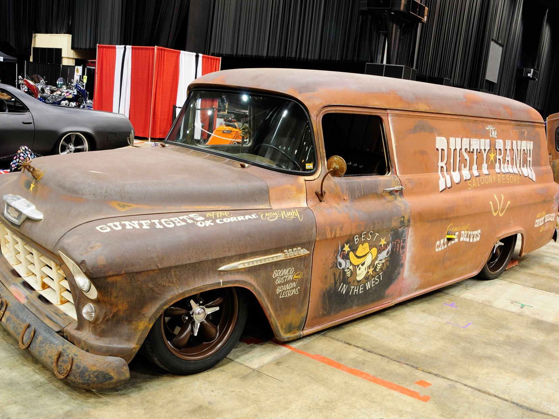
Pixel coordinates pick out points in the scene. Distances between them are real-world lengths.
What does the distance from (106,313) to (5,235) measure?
1406mm

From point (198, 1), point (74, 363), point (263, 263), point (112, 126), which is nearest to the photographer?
point (74, 363)

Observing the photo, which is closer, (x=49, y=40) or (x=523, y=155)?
(x=523, y=155)

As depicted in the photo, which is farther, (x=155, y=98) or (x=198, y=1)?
(x=198, y=1)

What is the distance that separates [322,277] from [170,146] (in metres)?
1.64

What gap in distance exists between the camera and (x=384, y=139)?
160 inches

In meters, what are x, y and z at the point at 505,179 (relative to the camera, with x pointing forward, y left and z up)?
(5.32, -2.39, 0.32)

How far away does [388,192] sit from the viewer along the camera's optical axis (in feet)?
13.0

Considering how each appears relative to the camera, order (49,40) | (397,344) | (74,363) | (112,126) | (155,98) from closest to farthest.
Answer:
1. (74,363)
2. (397,344)
3. (112,126)
4. (155,98)
5. (49,40)

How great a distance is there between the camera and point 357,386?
10.3 ft

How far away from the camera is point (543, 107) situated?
3494cm

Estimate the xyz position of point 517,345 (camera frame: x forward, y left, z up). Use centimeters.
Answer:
(408, -193, -110)

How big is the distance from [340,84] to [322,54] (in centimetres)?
1363

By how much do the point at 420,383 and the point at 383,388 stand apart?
298 millimetres

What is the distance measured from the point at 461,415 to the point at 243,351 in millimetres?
1427

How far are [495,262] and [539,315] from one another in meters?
1.14

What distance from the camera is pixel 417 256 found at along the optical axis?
4263 millimetres

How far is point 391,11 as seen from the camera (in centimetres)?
1237

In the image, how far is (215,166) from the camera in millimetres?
3443

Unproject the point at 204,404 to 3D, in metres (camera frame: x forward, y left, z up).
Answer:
(2.78, 0.41, -1.06)

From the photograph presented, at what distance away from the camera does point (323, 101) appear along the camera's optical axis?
140 inches

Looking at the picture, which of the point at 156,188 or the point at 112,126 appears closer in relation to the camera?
the point at 156,188

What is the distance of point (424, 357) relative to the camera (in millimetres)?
3664
